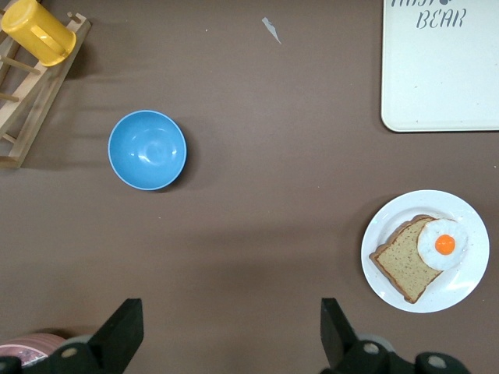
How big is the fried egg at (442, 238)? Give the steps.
True size ~ 9.0 cm
Edge pixels: (437, 270), (446, 219)
Size in pixels = sqrt((446 - 437)**2 + (270 - 219)**2) = 52 px
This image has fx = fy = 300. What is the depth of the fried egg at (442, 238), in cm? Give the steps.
Distance from the camera = focal length * true size / size in pixels = 300 * 9.0 / 52 = 51.9 cm
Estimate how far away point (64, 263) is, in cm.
58.2
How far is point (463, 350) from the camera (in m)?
0.568
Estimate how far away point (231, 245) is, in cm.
56.7
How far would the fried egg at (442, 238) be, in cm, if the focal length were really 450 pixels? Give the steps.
Distance from the camera = focal length * true size / size in pixels = 450 * 9.0 / 52 = 77.9 cm
